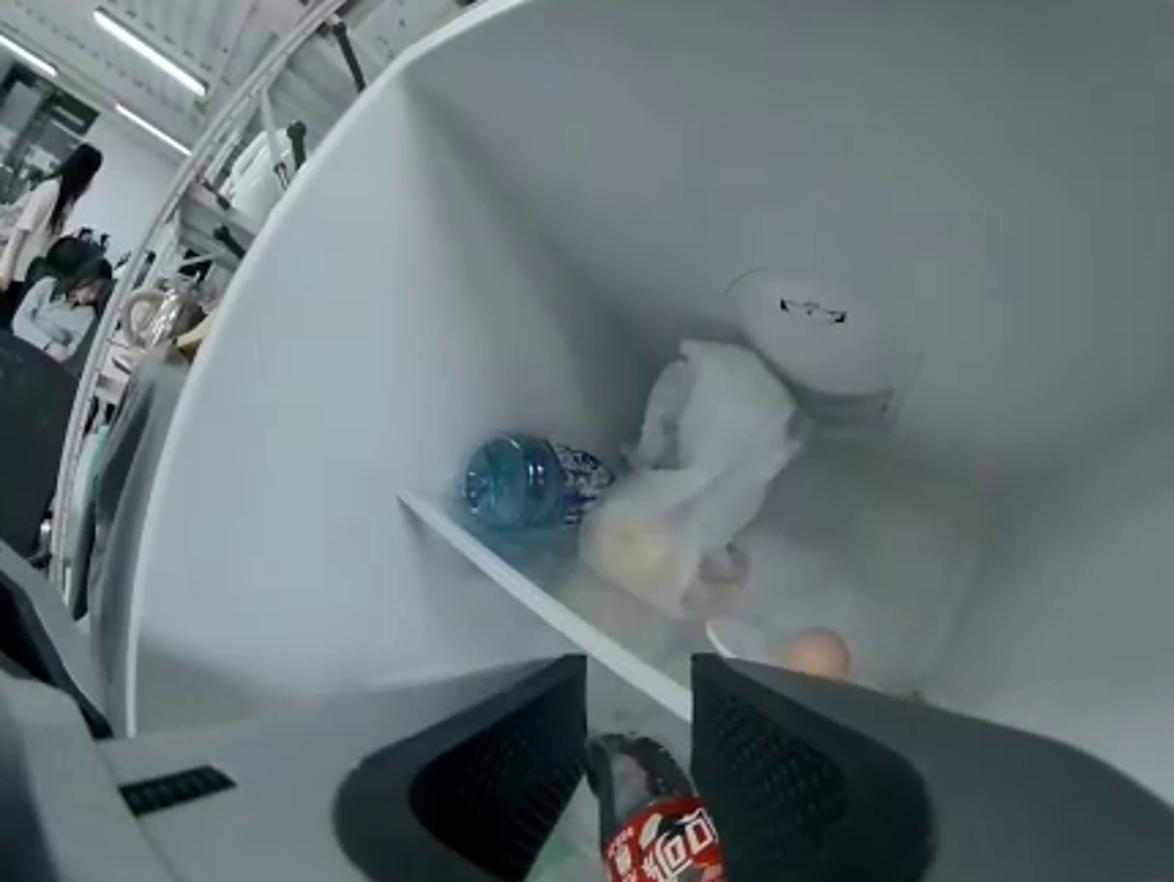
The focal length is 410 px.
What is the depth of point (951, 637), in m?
0.312
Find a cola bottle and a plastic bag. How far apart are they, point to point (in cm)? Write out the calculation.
Cola bottle: at (659, 831), depth ≈ 20.8 cm
Plastic bag: at (719, 424), depth ≈ 26.5 cm
Gap in the image plane ≈ 25.9 cm
Depth gap = 26.5 - 20.8 = 5.7 cm
Straight-line distance = √(gap in the image plane² + depth gap²) = √(25.9² + 5.7²) = 26.5 cm
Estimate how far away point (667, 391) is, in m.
0.292
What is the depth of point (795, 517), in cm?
41.7
